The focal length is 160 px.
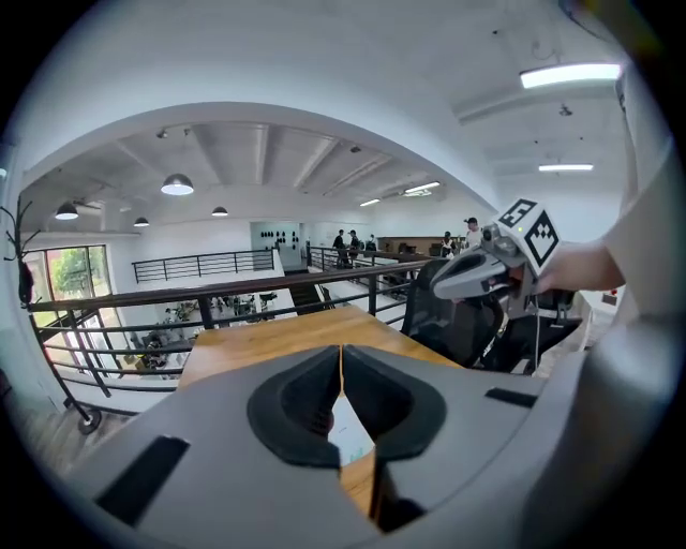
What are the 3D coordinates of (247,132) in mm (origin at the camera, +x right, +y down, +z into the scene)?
(-2032, -2968, 2572)

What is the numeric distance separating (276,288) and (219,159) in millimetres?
4617

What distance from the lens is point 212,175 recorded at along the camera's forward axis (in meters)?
3.688

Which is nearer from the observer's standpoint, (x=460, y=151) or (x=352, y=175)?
(x=460, y=151)

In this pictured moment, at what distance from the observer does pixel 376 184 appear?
5536 mm

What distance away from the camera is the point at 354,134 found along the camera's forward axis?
3.803 ft

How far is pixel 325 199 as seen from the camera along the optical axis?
21.101 feet

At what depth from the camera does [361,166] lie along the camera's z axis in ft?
14.449

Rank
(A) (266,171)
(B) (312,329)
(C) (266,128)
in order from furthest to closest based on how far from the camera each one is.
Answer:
(A) (266,171)
(C) (266,128)
(B) (312,329)

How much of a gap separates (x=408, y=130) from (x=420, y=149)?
25.3 cm

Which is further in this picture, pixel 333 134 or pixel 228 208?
pixel 228 208

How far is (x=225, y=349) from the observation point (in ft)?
1.965

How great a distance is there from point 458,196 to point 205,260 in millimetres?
8884

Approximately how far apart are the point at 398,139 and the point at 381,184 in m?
4.686

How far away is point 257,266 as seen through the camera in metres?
5.717

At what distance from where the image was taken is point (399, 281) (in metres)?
3.227

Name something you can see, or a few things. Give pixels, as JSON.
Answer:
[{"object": "pack", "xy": [353, 435]}]

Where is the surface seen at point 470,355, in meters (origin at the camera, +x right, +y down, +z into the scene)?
(0.592, 0.397, 0.569)
